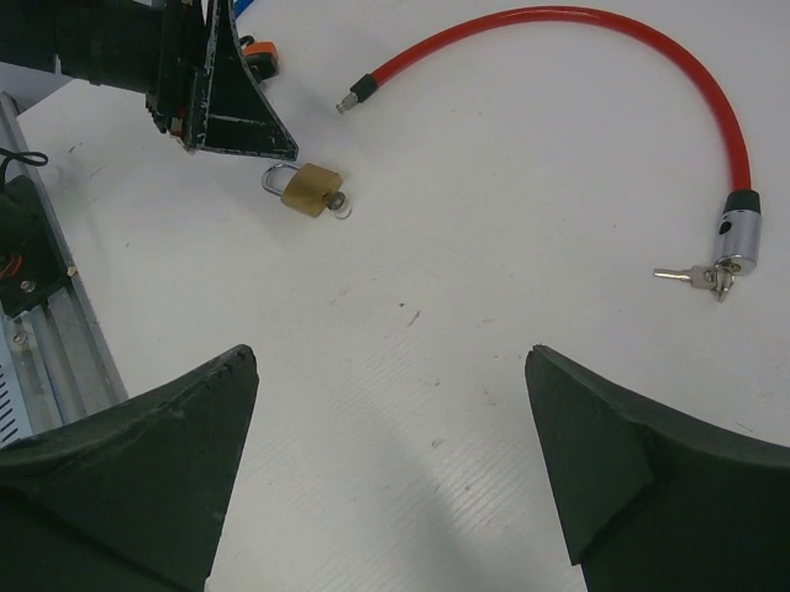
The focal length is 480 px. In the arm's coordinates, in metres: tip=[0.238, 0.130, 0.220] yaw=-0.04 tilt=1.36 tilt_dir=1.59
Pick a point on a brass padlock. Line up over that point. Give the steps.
Brass padlock: at (311, 191)
Going straight down, the gripper lands at: (462, 457)
Gap right in the image ≈ -0.124 m
Gap up in the image ≈ 0.235 m
Image right, in the arm's axes = (cos(yaw), sin(yaw)) = (cos(-0.04), sin(-0.04)) = (0.999, -0.040)
Image up, in the arm's axes = (-sin(yaw), cos(yaw)) = (0.040, 0.999)
Move = gap right · image right + gap up · image up = -0.124 · (0.999, -0.040) + 0.235 · (0.040, 0.999) = (-0.114, 0.240) m
New position = tip + move = (0.238, 0.130) + (-0.114, 0.240) = (0.124, 0.370) m
Distance to move = √((-0.114)² + 0.240²) = 0.266 m
Already lined up (within 0.02 m)? 0.266 ≥ 0.02, so no
